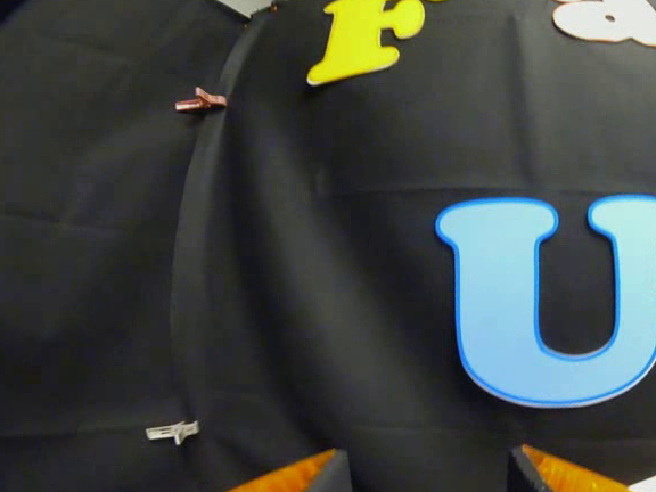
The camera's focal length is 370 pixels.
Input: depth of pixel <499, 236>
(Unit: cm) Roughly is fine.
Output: The depth is 43 cm.
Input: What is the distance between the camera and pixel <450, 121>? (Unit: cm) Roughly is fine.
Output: It's roughly 50 cm from the lens.
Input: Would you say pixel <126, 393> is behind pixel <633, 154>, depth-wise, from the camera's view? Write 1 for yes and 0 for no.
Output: 1
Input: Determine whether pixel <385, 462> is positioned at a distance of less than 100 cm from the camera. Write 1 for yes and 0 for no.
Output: 1
